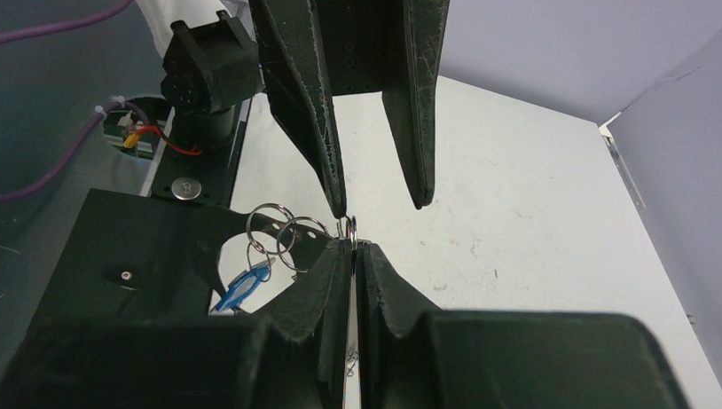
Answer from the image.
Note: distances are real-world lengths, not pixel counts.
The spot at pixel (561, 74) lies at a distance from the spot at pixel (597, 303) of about 0.444 metres.
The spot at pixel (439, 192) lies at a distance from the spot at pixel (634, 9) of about 0.464 metres.
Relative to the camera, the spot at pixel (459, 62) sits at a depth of 0.722 metres.
